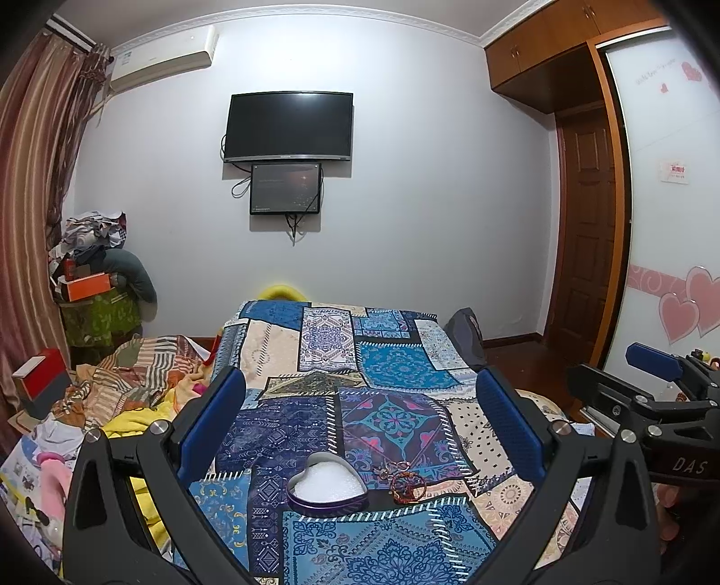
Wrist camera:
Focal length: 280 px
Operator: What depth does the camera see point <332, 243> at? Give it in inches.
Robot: Maybe 62.2 inches.
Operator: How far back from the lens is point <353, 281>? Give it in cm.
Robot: Point <353, 281> sits about 166.1 centimetres away.
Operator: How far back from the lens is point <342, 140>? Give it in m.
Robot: Point <342, 140> sits about 1.382 metres away.
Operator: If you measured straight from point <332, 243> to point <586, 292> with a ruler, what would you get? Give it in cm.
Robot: That's roughly 182.1 centimetres.
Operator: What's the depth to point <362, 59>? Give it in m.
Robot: 1.320 metres or so.
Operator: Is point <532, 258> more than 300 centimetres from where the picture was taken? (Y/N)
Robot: N
